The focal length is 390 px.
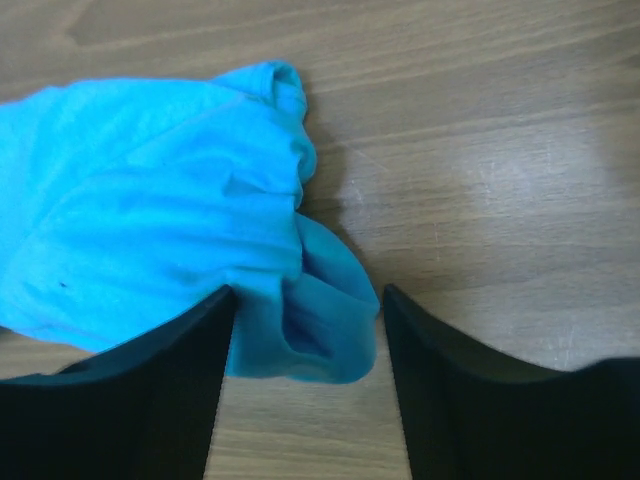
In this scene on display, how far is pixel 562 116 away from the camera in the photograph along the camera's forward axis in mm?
157

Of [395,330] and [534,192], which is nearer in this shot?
[395,330]

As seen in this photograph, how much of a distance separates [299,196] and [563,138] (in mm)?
110

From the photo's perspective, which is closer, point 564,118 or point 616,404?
point 616,404

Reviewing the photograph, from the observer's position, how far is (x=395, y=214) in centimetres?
17.9

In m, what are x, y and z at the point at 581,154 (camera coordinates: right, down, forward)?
(0.104, -0.035, 0.157)

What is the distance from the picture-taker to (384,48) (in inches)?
6.84

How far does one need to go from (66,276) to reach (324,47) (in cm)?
14.7

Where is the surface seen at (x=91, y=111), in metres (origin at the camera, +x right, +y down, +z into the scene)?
(-0.105, -0.059, 0.177)

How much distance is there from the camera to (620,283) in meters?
0.157

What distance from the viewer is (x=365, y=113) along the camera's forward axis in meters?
0.179

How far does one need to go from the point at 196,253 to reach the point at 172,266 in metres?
0.010

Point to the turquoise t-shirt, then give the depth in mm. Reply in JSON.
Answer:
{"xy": [150, 201], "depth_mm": 154}

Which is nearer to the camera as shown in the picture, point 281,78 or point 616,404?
point 616,404

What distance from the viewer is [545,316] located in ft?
0.543

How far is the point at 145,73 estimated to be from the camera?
0.682 feet

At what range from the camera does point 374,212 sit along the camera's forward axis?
18.2 cm

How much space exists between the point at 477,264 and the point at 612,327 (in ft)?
0.191
